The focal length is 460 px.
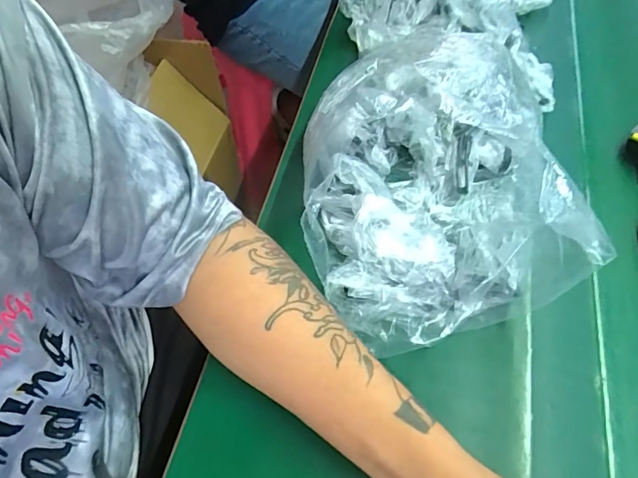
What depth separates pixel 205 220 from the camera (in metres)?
0.334

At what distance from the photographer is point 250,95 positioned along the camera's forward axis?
1.057m

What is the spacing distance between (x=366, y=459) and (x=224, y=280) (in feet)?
0.502

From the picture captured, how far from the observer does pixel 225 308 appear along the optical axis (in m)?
0.331

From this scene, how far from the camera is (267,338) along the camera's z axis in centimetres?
32.4

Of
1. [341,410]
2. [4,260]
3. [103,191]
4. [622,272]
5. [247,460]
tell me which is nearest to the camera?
[4,260]

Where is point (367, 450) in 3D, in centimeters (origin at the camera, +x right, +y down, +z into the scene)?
(3.0, 13.5, 30.0)

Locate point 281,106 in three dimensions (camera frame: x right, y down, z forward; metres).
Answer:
(-0.091, -0.320, 1.082)

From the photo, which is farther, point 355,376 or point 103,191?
point 355,376

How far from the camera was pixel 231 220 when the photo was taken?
13.95 inches

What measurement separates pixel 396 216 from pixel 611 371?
7.91 inches

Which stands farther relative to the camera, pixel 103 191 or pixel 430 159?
pixel 430 159

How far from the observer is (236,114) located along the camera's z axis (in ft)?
3.695

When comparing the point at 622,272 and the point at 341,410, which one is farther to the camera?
the point at 622,272

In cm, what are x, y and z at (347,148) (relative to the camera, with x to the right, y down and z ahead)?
(2.7, -8.7, 43.6)

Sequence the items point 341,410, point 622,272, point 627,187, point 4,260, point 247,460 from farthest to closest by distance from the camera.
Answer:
point 627,187 > point 622,272 > point 247,460 > point 341,410 > point 4,260

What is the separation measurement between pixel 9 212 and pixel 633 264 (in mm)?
456

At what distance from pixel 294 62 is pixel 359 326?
0.582m

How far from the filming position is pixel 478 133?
1.389 feet

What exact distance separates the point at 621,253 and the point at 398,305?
199mm

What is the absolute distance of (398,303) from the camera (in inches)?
14.71

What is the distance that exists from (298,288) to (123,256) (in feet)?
0.409

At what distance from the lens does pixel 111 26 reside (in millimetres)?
526
